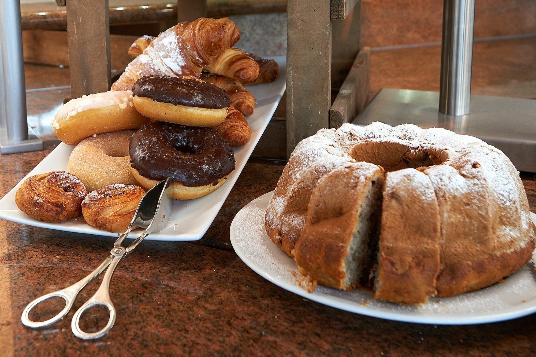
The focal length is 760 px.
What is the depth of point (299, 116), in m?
0.78
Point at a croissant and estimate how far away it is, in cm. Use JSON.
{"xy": [181, 51], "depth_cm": 81.1}
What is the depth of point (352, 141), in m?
0.63
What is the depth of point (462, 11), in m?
0.81
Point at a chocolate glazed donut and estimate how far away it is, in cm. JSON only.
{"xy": [181, 158], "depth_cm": 65.3}
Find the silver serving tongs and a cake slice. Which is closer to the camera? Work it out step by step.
Silver serving tongs: at (142, 218), depth ~ 62.1 cm
Cake slice: at (407, 239), depth ~ 52.6 cm
Compare the depths: 52.6 < 62.1
Closer: cake slice
